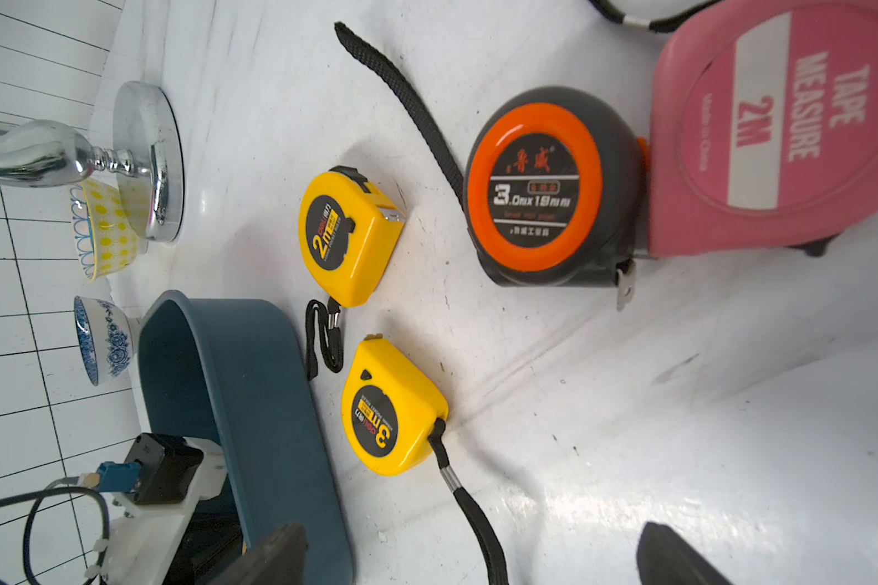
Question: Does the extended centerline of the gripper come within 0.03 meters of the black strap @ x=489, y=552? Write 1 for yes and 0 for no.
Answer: 0

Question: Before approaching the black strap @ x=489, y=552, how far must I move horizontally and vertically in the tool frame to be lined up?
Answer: right 6 millimeters and down 61 millimeters

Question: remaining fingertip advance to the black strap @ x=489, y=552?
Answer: 40 millimeters

